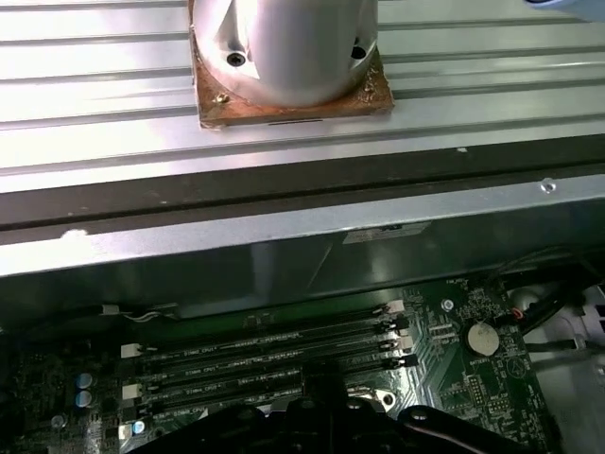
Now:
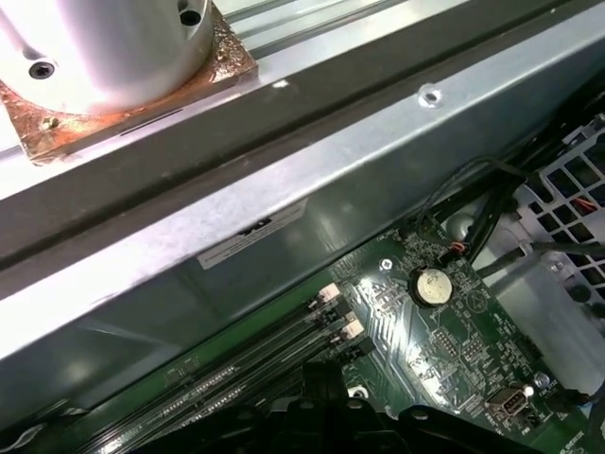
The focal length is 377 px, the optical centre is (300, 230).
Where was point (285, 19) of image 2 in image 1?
[429, 73]
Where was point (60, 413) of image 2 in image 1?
[165, 313]
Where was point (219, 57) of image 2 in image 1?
[366, 89]
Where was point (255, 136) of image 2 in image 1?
[440, 174]
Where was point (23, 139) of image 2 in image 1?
[200, 104]
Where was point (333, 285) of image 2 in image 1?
[400, 301]
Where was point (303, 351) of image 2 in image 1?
[356, 345]
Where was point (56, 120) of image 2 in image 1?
[227, 98]
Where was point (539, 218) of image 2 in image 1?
[601, 321]
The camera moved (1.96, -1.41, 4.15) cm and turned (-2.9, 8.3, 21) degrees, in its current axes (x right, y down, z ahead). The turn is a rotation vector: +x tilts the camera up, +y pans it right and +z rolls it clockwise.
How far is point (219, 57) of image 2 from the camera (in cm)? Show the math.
Same point in image 1: (366, 89)
Lens distortion: small
With the camera's turn undone = (366, 89) rotated by (2.9, -8.3, -21) degrees = (254, 63)
Shift in x = 254 − 219 = 35 px
Pixels from centre = 254 − 300 = -46 px
Depth = (focal length × move right − pixels from centre × move ahead) / shift = (377 × 1.96 − (-46) × 4.15) / 35 = (738.92 − (-190.9)) / 35 = 929.82 / 35 = 26.6 cm
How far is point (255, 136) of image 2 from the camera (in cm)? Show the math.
Same point in image 1: (440, 174)
Lens distortion: small
With the camera's turn undone = (440, 174) rotated by (2.9, -8.3, -21) degrees = (351, 121)
Shift in x = 351 − 255 = 96 px
Pixels from centre = 351 − 300 = 51 px
Depth = (focal length × move right − pixels from centre × move ahead) / shift = (377 × 1.96 − 51 × 4.15) / 96 = (738.92 − 211.65) / 96 = 527.27 / 96 = 5.5 cm
